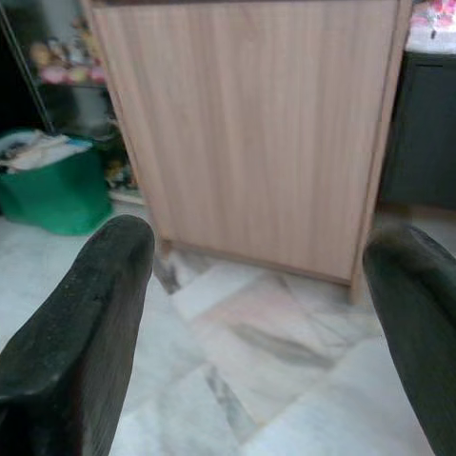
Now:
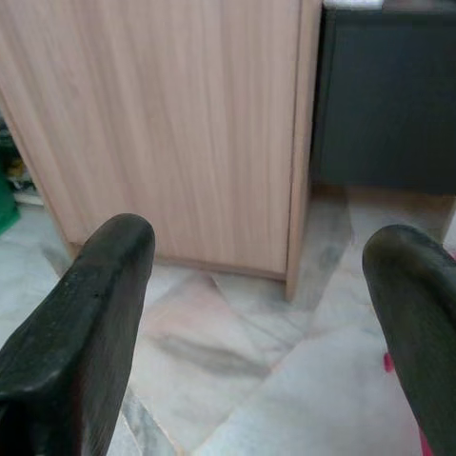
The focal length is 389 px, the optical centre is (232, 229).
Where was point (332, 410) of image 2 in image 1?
[388, 402]
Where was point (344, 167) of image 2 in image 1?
[411, 187]
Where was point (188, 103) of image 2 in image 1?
[282, 134]
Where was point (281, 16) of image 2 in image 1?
[370, 72]
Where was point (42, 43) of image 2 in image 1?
[164, 81]
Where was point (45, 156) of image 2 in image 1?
[151, 168]
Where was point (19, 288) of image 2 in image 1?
hidden
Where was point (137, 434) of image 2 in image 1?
[222, 404]
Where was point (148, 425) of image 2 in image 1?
[230, 397]
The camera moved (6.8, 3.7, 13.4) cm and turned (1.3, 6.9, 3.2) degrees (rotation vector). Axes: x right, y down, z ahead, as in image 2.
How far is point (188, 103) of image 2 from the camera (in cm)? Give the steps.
In image 1: (282, 134)
Lens distortion: small
With the camera's turn undone = (282, 134) rotated by (-1.3, -6.9, -3.2) degrees = (230, 143)
Parallax in x = 230 - 188 = 42 px
Pixels from centre = 230 - 232 = -2 px
Depth = (focal length × move right - pixels from centre × move ahead) / parallax = (389 × 6.8 - (-2) × 13.4) / 42 = (2645.2 - (-26.8)) / 42 = 2672 / 42 = 63.6 cm
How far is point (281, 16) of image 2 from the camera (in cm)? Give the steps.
In image 1: (370, 72)
Lens distortion: small
With the camera's turn undone = (370, 72) rotated by (-1.3, -6.9, -3.2) degrees = (310, 81)
Parallax in y = 81 - 16 = 65 px
Pixels from centre = 81 - 229 = -148 px
Depth = (focal length × move down - pixels from centre × move ahead) / parallax = (389 × 3.7 - (-148) × 13.4) / 65 = (1439.3 - (-1983.2)) / 65 = 3422.5 / 65 = 52.7 cm
